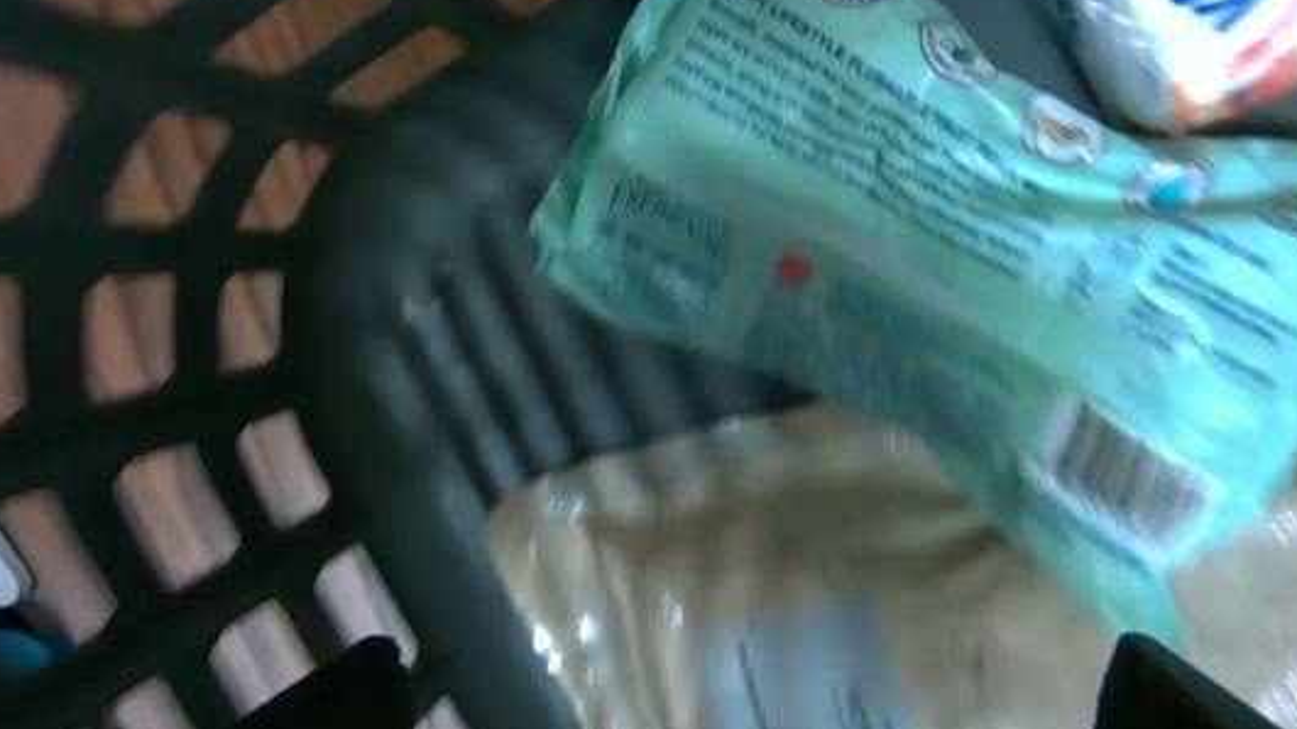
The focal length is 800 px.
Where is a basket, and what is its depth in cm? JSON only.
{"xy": [451, 382], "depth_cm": 16.2}
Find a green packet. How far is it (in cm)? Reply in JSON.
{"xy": [1077, 294], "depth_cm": 11.3}
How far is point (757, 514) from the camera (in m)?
0.14
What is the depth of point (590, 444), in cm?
16.0
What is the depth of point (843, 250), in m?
0.12
